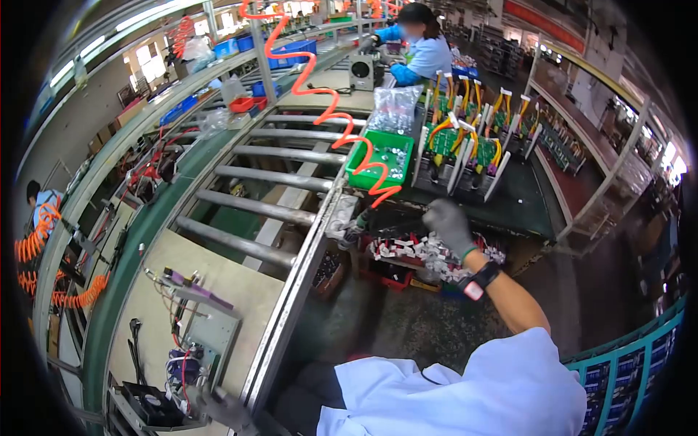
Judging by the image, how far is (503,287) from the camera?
35.3cm

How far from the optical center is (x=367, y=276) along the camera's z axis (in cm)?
125.1

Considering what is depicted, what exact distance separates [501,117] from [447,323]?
1142 mm

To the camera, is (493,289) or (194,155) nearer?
(493,289)

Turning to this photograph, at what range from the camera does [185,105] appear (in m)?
1.318

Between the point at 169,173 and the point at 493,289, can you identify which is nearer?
the point at 493,289

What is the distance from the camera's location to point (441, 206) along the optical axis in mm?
482

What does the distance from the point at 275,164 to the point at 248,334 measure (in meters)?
1.487

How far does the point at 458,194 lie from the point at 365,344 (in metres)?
0.899

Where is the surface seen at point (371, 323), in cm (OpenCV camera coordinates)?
(8.9, 56.6, 116.2)

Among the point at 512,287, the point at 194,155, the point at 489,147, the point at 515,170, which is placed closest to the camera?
the point at 512,287

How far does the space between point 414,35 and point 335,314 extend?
74.93 inches

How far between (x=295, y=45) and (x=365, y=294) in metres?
2.721

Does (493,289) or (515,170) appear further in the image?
(515,170)

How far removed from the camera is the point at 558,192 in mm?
1211

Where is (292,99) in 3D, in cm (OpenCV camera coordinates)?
(-40.0, -78.1, 122.1)

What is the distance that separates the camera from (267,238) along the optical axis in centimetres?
89.4

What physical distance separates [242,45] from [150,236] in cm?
104.2

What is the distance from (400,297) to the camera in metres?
1.234

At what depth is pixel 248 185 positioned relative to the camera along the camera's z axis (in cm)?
174.9

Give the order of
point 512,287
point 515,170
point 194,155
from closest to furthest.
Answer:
1. point 512,287
2. point 515,170
3. point 194,155

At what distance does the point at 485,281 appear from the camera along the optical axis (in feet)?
1.245

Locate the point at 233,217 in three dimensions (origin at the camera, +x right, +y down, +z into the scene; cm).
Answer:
(-77.7, -3.4, 127.6)
